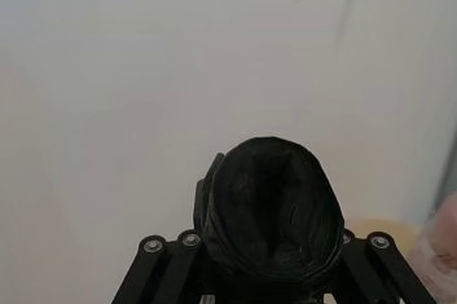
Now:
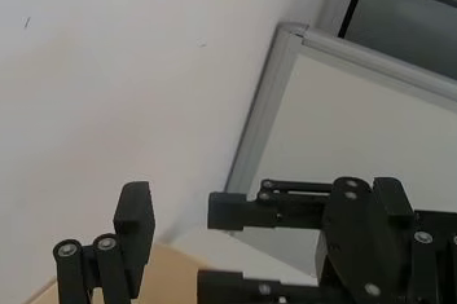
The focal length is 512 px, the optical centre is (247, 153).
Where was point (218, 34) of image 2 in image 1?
[425, 83]
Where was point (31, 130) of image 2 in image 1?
[319, 140]
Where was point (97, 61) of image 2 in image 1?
[352, 101]
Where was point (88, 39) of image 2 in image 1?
[349, 88]
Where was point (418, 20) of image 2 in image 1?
out of view
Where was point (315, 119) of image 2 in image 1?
out of view
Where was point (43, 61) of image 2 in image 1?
[328, 101]
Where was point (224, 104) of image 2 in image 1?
[431, 137]
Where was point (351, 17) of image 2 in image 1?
out of view
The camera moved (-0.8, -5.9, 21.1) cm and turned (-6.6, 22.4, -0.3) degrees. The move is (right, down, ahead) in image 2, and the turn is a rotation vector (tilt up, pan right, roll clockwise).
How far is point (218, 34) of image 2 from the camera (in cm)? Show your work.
In image 1: (425, 83)
Lens distortion: small
Without the rotation = (425, 83) rotated by (6.6, -22.4, 0.3) degrees = (220, 27)
Disparity in y = 27 - 34 = -7 px, too small to triangulate
Estimated depth: about 48.9 cm
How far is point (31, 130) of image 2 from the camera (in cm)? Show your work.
In image 1: (319, 140)
Lens distortion: small
Without the rotation = (319, 140) rotated by (6.6, -22.4, 0.3) degrees = (115, 79)
Disparity in x = 115 - 31 = 84 px
Pixels from centre = 115 - 247 = -132 px
Depth = (focal length * move right - pixels from centre * move ahead) / disparity = (512 * (-0.8) - (-132) * 21.1) / 84 = (-409.6 - (-2785.2)) / 84 = 2375.6 / 84 = 28.3 cm
